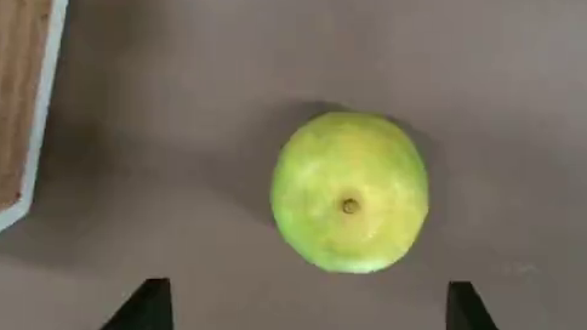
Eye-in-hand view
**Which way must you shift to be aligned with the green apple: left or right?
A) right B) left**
A

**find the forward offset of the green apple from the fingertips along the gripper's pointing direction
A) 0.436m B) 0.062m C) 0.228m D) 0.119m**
B

